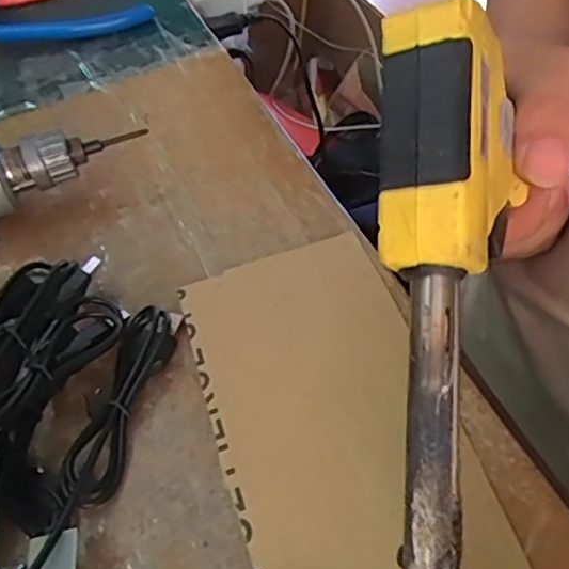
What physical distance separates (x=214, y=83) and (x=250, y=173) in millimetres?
79

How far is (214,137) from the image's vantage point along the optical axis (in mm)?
360

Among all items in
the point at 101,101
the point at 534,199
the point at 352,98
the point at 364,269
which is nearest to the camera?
the point at 534,199

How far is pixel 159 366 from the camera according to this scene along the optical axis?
10.53 inches

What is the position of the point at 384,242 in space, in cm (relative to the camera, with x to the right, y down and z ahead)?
(2.9, -1.2, 19.1)

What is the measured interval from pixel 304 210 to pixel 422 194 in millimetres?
140

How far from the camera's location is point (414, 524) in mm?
178

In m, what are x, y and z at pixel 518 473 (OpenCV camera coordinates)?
(0.084, 0.067, 0.233)

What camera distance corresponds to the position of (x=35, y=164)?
1.040ft

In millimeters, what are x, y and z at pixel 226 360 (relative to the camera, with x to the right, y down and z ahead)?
(-23, 30, 268)

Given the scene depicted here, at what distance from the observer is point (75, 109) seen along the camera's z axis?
387mm

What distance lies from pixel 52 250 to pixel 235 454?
0.143 meters

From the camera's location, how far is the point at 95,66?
0.413m

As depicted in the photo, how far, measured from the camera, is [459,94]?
187mm

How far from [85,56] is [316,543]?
0.334 meters

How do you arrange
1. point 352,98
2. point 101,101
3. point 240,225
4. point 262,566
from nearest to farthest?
point 262,566, point 240,225, point 101,101, point 352,98

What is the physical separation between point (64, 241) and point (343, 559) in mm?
198

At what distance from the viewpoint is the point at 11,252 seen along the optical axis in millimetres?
318

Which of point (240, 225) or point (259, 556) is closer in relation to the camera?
point (259, 556)

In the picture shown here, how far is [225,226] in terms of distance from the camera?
0.321 meters

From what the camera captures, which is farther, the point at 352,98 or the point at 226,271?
the point at 352,98

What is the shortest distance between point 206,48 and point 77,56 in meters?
0.083
